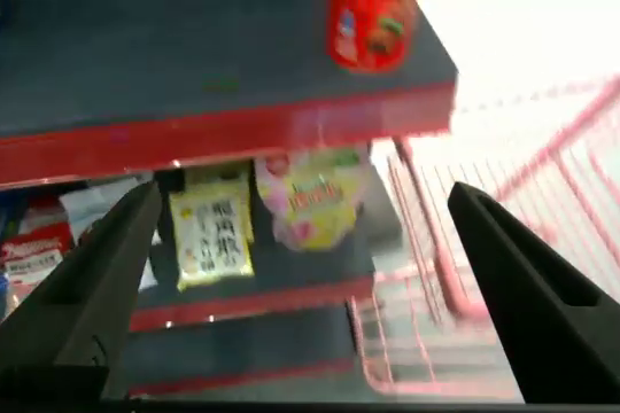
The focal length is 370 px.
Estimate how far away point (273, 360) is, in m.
0.974
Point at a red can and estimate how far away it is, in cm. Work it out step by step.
Position in the image: (371, 23)
Edge pixels: (328, 36), (410, 36)
Apparent size = 410 - 328 = 82 px
True size ≈ 6.5 cm
Distance = focal length * true size / apparent size = 370 * 6.5 / 82 = 29.3 cm
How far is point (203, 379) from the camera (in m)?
0.965
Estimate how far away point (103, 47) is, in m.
0.339
